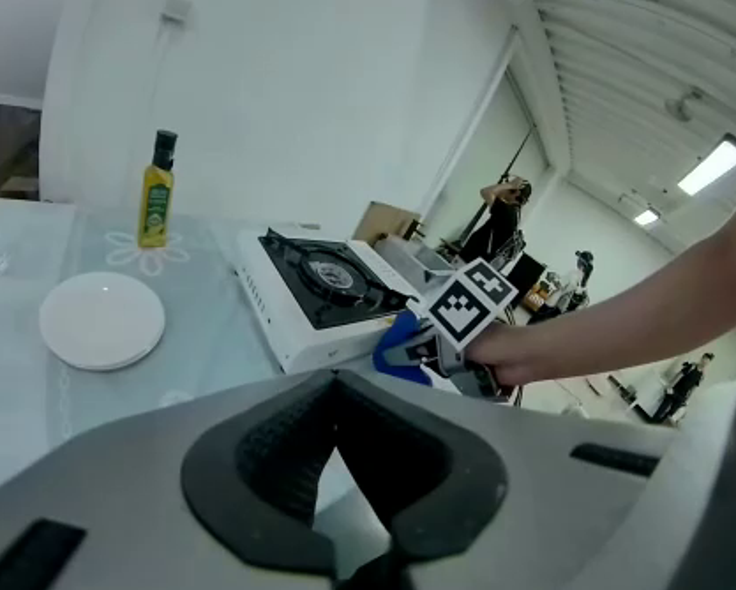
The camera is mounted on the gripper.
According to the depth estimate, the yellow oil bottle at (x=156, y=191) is 32 cm from the camera.
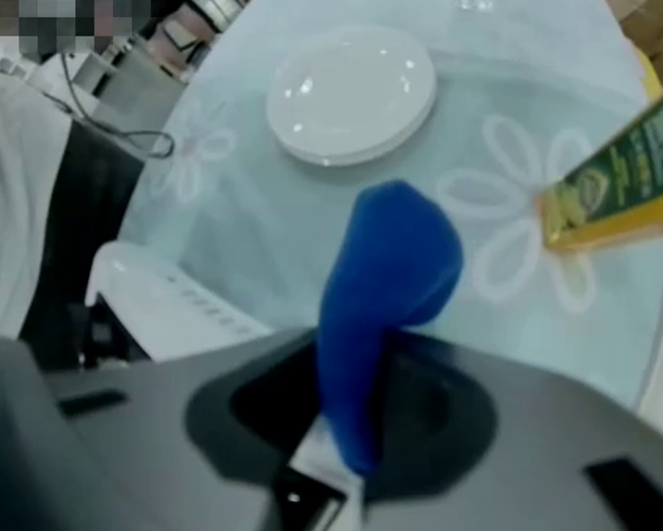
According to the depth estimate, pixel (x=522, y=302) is 14 cm from the camera.
